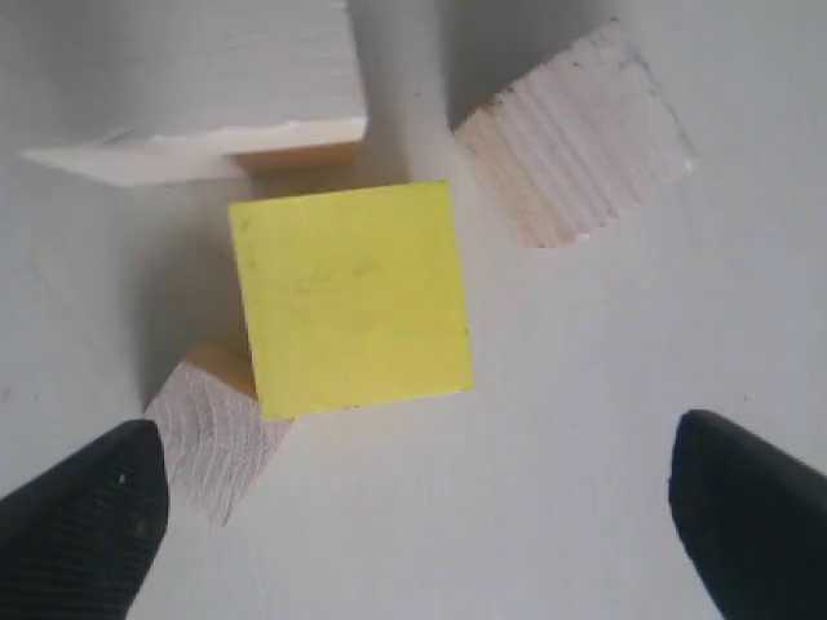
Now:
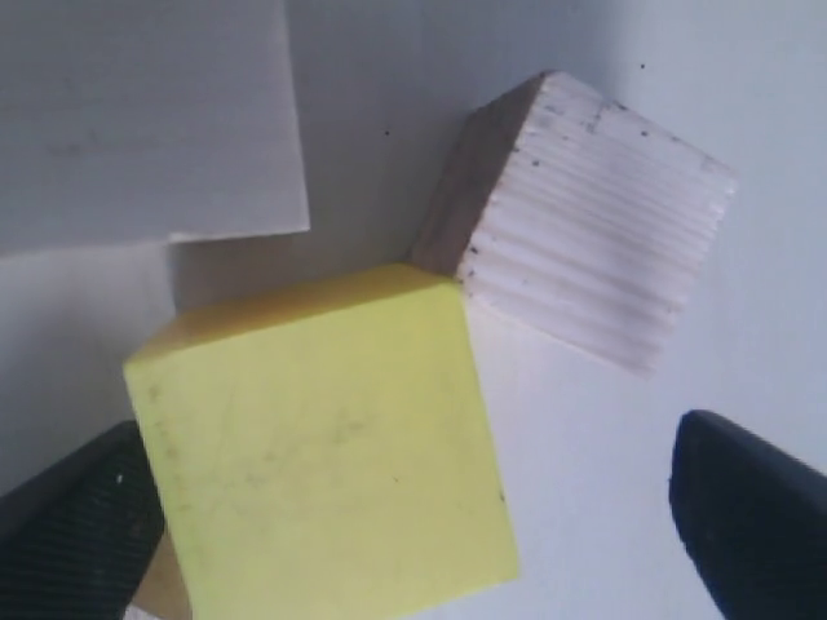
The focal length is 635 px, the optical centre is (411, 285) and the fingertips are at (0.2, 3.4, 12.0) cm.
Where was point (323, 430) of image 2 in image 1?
[348, 267]
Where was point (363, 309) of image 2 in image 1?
[383, 188]
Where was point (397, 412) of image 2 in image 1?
[401, 258]
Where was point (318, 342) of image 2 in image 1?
[351, 208]
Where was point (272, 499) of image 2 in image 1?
[312, 305]
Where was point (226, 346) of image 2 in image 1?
[292, 202]
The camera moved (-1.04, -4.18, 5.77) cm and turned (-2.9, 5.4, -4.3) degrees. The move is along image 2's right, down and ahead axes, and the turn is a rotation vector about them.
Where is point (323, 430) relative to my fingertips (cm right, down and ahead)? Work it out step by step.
Same point in image 1: (348, 267)
Lens distortion: small
Corrected for the turn = (348, 267) rotated by (2.9, -5.4, 4.3) degrees = (289, 227)
Shift in y = 227 − 430 = -203 px
Pixels from centre = 227 − 285 = -58 px
Depth = (focal length × move down − pixels from centre × move ahead) ÷ shift = (635 × (-4.18) − (-58) × 5.77) ÷ (-203) = (-2654.3 − (-334.66)) ÷ (-203) = -2319.64 ÷ (-203) = 11.4 cm
Right of the camera = (x − centre x) × depth ÷ focal length = (323 − 411) × 11.4 ÷ 635 = -1.6 cm
Down from the camera = (y − centre y) × depth ÷ focal length = (430 − 285) × 11.4 ÷ 635 = 2.6 cm
Offset = (right, down, depth) − fingertips = (-1.6, 2.6, 11.4) − (0.2, 3.4, 12.0) = (-1.8, -0.8, -0.6) cm
Is that point where the fingertips would close? yes
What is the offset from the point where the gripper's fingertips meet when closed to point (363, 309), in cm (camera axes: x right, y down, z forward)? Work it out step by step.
Same point in image 1: (383, 188)
Lens distortion: small
Corrected for the turn = (383, 188) rotated by (2.9, -5.4, 4.3) degrees = (331, 150)
Shift in y = 150 − 309 = -159 px
Pixels from centre = 150 − 285 = -135 px
Depth = (focal length × move down − pixels from centre × move ahead) ÷ shift = (635 × (-4.18) − (-135) × 5.77) ÷ (-159) = (-2654.3 − (-778.95)) ÷ (-159) = -1875.35 ÷ (-159) = 11.8 cm
Right of the camera = (x − centre x) × depth ÷ focal length = (363 − 411) × 11.8 ÷ 635 = -0.9 cm
Down from the camera = (y − centre y) × depth ÷ focal length = (309 − 285) × 11.8 ÷ 635 = 0.4 cm
Offset = (right, down, depth) − fingertips = (-0.9, 0.4, 11.8) − (0.2, 3.4, 12.0) = (-1.1, -3.0, -0.2) cm
Is that point where the fingertips would close? no
